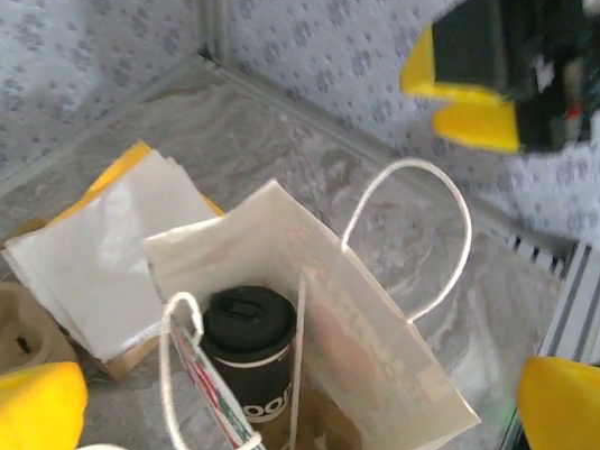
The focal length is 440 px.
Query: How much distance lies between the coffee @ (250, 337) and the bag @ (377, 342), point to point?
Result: ~4.3 in
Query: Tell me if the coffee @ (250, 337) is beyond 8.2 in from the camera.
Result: yes
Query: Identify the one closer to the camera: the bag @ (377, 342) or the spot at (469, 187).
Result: the bag @ (377, 342)
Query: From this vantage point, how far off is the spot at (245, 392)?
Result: ~15.9 in
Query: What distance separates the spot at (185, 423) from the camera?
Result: ~18.7 in
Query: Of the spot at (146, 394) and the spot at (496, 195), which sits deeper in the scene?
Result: the spot at (496, 195)
